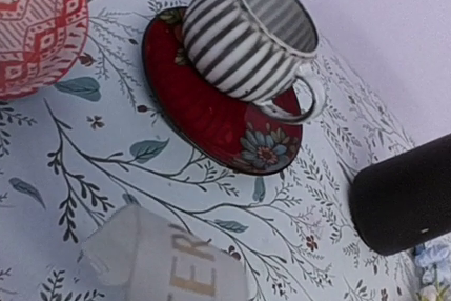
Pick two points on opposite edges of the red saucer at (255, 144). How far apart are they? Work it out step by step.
Actual size ≈ 14.3 cm
Opposite edges: (145, 33), (279, 171)
Size in pixels = √((279 - 145)² + (171 - 33)²) = 192 px
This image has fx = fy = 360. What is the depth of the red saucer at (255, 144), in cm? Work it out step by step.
Depth = focal length · actual size / size in pixels = 360 · 14.3 / 192 = 26.8 cm
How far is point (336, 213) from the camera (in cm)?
32.0
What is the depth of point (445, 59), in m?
0.414
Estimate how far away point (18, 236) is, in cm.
16.8
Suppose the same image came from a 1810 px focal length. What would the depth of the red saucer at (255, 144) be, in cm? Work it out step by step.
Depth = focal length · actual size / size in pixels = 1810 · 14.3 / 192 = 134.8 cm
